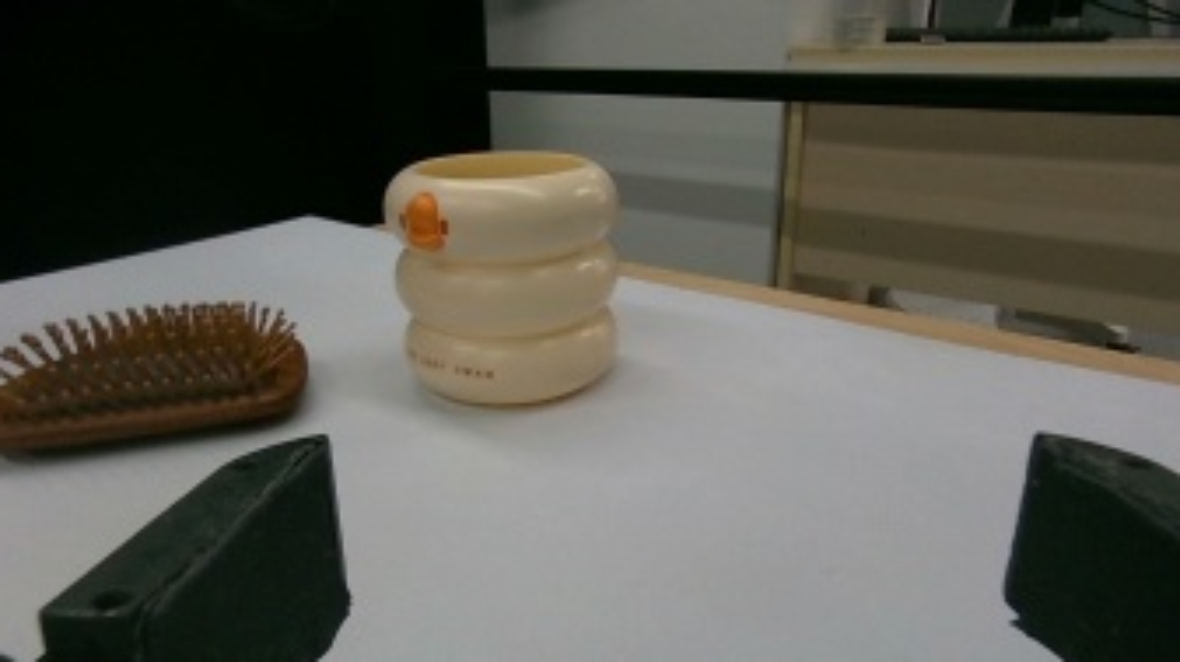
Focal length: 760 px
**Question:** Seen by the camera, which item is not farther right, the hairbrush or the cup?
**Answer:** the hairbrush

**Question:** For someone standing behind the camera and facing the same way, is the hairbrush to their left or right of the cup?
**Answer:** left

